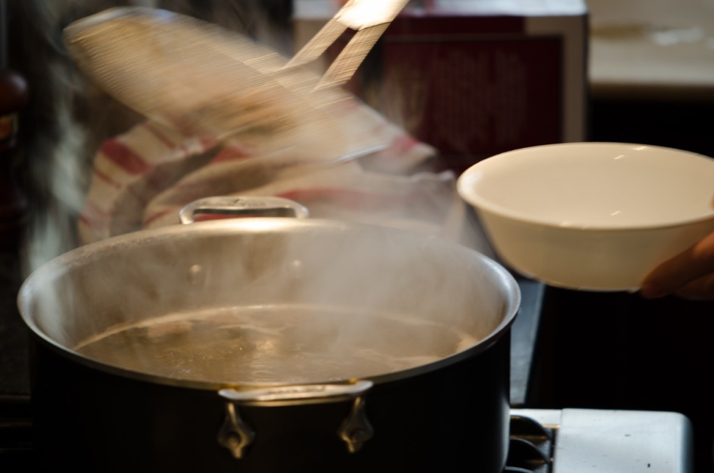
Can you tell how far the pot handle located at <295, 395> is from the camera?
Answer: 74.5 centimeters
